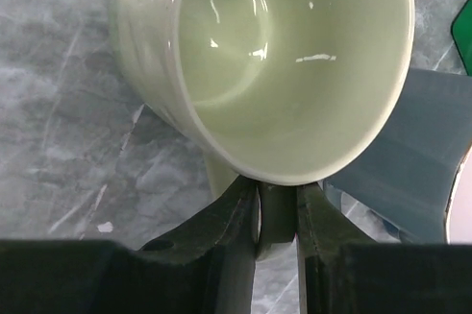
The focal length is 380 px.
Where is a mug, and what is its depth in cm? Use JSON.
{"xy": [262, 13], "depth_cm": 18.6}
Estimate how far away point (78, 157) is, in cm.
16.2
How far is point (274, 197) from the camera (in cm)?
13.0
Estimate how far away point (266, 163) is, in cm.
12.8
